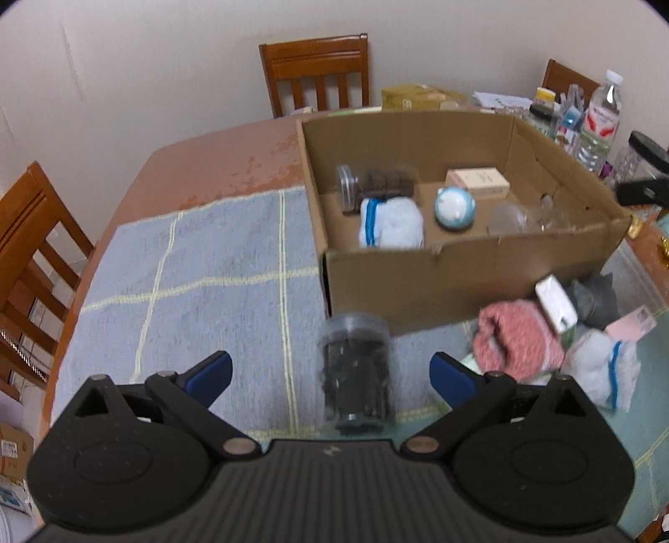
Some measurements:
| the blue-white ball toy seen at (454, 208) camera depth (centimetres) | 29.8 |
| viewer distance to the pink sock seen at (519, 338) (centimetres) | 17.8 |
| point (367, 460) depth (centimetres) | 5.5 |
